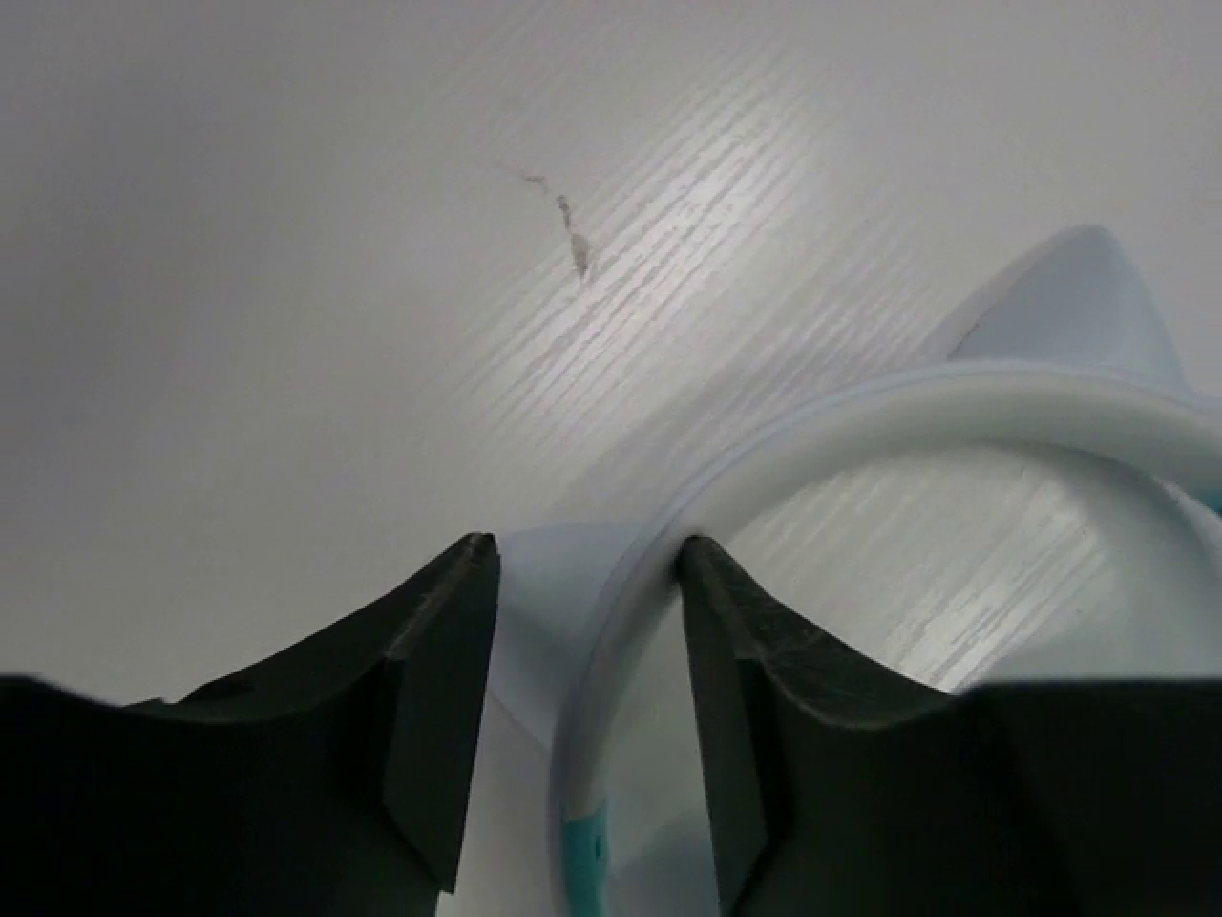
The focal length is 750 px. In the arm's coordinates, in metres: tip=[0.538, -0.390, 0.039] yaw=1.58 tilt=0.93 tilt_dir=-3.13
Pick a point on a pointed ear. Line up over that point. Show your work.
Pointed ear: pixel (1072, 304)
Spot straight below the gripper: (590, 546)
Error right in the image ≈ 0.105 m
Error up in the image ≈ 0.052 m
Image right, in the arm's axes = (cos(yaw), sin(yaw)) = (cos(1.58), sin(1.58)) = (-0.009, 1.000)
Image up, in the arm's axes = (-sin(yaw), cos(yaw)) = (-1.000, -0.009)
Move = error right × image right + error up × image up = 0.105 × (-0.009, 1.000) + 0.052 × (-1.000, -0.009) = (-0.053, 0.105) m
New position = tip + move = (0.538, -0.390) + (-0.053, 0.105) = (0.485, -0.285) m
Distance to move = √((-0.053)² + 0.105²) = 0.118 m
Lined up to begin with (within 0.02 m)? 0.118 ≥ 0.02, so no
